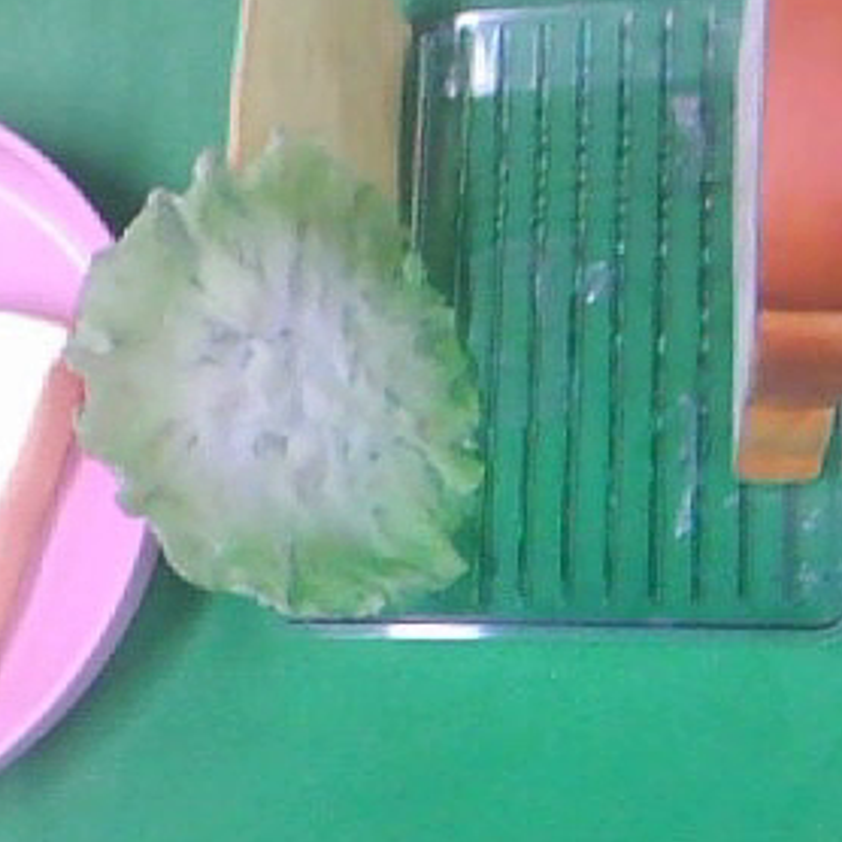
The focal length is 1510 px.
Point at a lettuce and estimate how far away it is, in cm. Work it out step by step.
Pixel: (271, 358)
Edges: (165, 190), (389, 603)
Span in the image = √((389 − 165)² + (603 − 190)²) = 470 px
Actual span ≈ 10.0 cm
Distance from the camera = focal length × actual span ÷ span in the image = 1510 × 10.0 ÷ 470 = 32.1 cm
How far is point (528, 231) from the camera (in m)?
0.391
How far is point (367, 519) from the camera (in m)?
0.352
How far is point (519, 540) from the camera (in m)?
0.375
